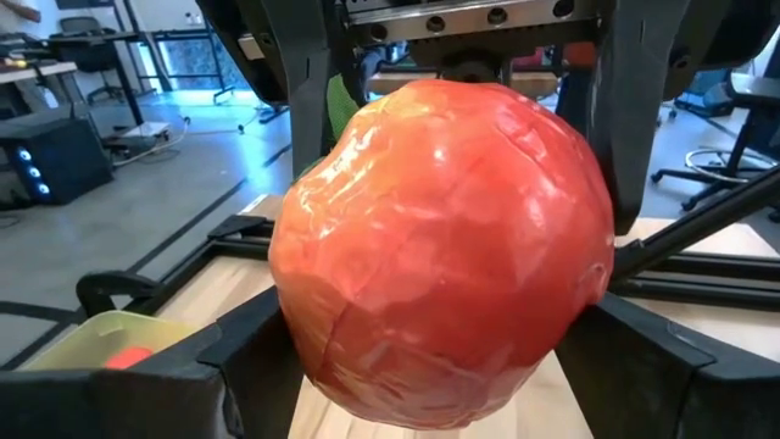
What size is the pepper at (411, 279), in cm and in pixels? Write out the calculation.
Physical size ≈ 7.3 cm
Endpoints: (316, 385), (558, 117)
Size in pixels = sqrt((558 - 316)^2 + (385 - 117)^2) = 361 px
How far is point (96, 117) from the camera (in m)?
3.95
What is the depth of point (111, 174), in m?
3.08
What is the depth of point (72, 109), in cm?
284.3
